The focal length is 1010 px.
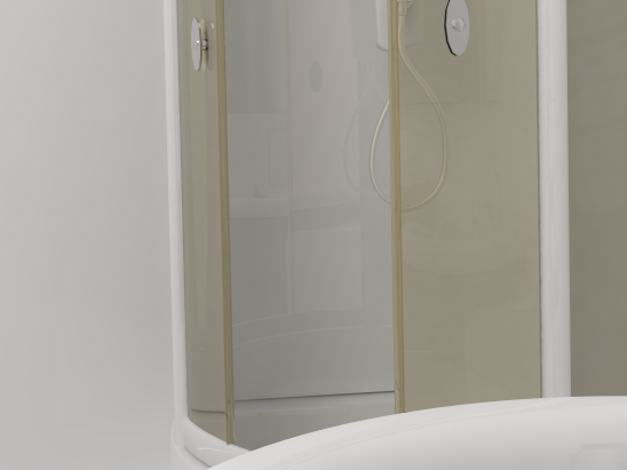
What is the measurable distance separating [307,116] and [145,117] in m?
0.41

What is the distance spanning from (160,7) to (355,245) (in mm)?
793

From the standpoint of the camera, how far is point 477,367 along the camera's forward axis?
183 centimetres

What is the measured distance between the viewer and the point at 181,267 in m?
2.27

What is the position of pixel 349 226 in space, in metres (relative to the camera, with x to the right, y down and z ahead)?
(0.09, -0.02, 2.66)

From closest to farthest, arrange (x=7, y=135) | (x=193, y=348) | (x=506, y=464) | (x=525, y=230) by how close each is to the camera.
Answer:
(x=506, y=464) < (x=525, y=230) < (x=193, y=348) < (x=7, y=135)

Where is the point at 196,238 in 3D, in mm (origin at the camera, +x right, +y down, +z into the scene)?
(-248, 7, 2160)

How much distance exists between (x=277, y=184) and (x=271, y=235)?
131mm

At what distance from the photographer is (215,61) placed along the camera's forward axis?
6.66 ft

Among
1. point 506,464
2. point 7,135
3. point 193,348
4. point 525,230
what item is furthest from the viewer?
point 7,135

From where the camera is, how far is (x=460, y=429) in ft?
3.34

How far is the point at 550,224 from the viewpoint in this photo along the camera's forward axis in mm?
1793

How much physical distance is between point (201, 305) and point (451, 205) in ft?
2.07

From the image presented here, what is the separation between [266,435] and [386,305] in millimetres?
454

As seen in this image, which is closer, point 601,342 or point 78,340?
point 601,342

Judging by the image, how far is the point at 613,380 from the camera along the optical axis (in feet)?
6.15

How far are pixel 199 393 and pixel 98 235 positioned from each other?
1.99ft

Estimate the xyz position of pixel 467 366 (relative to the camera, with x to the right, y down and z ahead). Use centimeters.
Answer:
(28, 23, 183)

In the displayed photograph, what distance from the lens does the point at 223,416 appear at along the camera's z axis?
6.92ft

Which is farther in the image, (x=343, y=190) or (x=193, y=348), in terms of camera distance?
(x=343, y=190)

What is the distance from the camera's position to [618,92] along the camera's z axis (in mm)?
1823

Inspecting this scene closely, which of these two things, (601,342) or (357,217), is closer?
(601,342)

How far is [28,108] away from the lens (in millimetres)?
2542
